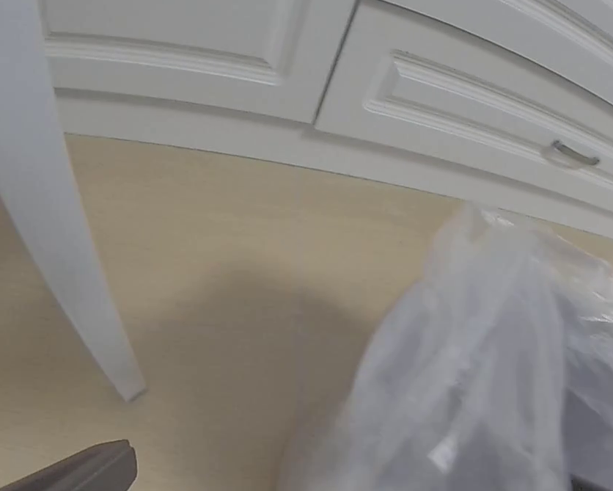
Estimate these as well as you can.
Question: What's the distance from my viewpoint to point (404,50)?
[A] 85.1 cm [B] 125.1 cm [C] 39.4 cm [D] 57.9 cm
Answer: [C] 39.4 cm

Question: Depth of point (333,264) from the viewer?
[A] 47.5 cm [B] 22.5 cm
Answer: [A] 47.5 cm

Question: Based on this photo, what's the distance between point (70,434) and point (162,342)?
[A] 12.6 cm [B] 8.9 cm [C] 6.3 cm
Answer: [A] 12.6 cm

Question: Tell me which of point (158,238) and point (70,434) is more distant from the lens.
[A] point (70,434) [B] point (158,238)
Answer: [B] point (158,238)

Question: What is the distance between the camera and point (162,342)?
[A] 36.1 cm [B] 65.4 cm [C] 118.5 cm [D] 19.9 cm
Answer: [A] 36.1 cm

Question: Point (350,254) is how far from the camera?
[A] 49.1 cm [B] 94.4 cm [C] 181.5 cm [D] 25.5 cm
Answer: [A] 49.1 cm

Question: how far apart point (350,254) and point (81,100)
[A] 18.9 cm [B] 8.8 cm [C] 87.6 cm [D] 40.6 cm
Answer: [D] 40.6 cm

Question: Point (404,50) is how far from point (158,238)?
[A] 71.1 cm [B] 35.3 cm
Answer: [B] 35.3 cm

